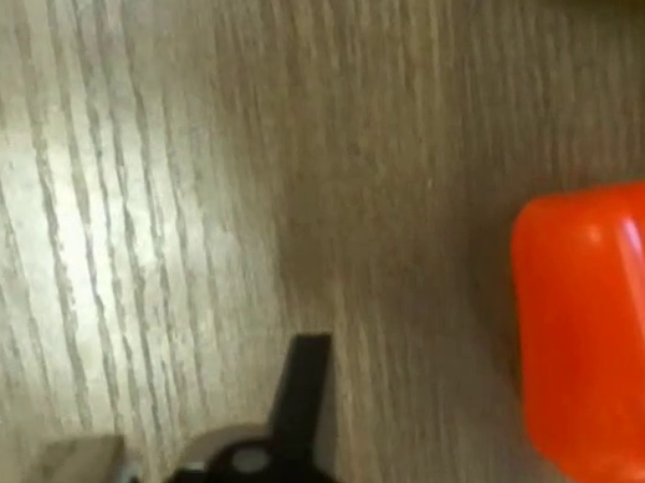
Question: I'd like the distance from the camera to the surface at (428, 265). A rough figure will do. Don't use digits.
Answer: twenty centimetres

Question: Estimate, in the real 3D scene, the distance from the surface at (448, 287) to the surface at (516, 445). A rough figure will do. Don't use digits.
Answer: four centimetres

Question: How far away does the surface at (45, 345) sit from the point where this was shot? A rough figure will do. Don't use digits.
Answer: twenty-one centimetres

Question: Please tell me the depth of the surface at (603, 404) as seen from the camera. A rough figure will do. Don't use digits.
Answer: seventeen centimetres

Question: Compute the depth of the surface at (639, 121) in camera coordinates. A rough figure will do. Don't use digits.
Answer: twenty centimetres

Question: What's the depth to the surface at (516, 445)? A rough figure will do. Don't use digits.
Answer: twenty-one centimetres

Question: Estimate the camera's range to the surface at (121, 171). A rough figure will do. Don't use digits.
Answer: twenty centimetres

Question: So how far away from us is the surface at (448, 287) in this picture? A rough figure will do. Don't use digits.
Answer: twenty centimetres

